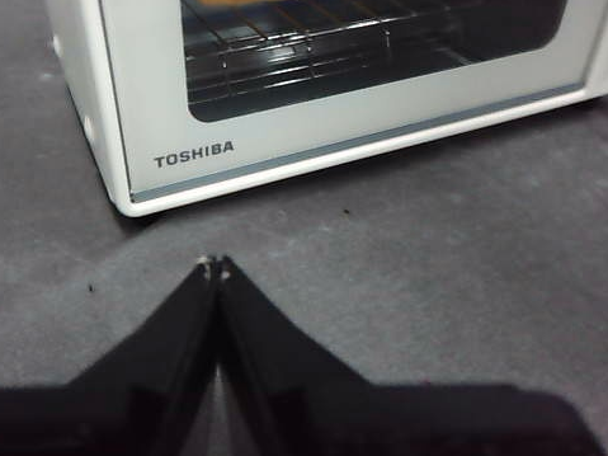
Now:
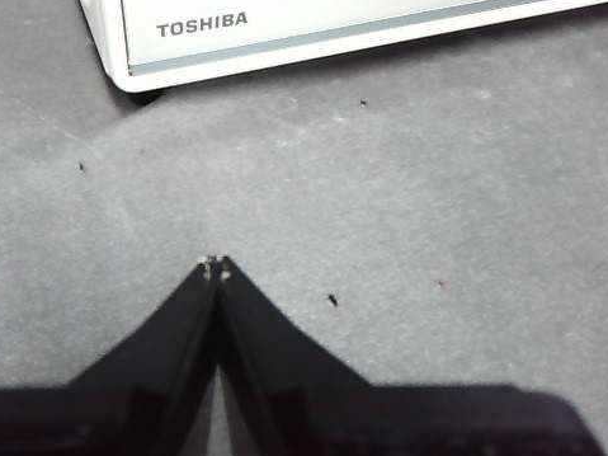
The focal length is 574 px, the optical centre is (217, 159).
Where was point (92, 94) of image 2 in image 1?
[99, 219]
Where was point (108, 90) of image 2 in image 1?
[113, 215]
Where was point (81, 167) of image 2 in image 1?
[90, 288]
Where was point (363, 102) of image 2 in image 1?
[346, 211]
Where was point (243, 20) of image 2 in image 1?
[230, 148]
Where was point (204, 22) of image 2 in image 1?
[196, 152]
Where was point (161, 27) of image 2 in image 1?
[158, 159]
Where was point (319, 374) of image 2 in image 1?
on the gripper
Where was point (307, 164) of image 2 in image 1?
[298, 273]
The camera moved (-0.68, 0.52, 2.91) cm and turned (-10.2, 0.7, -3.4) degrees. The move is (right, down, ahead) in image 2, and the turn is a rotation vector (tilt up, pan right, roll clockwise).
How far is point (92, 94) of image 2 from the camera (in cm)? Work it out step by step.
In image 1: (99, 219)
Lens distortion: small
Corrected for the turn = (99, 219) rotated by (10.2, -0.7, 3.4) degrees = (92, 109)
Parallax in y = 109 - 94 = 15 px
Pixels from centre = 109 - 159 = -50 px
Depth = (focal length * move down - pixels from centre * move ahead) / parallax = (574 * 0.52 - (-50) * 2.91) / 15 = (298.48 - (-145.5)) / 15 = 443.98 / 15 = 29.6 cm
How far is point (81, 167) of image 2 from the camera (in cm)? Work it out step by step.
In image 1: (90, 288)
Lens distortion: small
Corrected for the turn = (90, 288) rotated by (10.2, -0.7, 3.4) degrees = (81, 176)
Parallax in y = 176 - 167 = 9 px, too small to triangulate
Depth by eye ≈ 26.2 cm
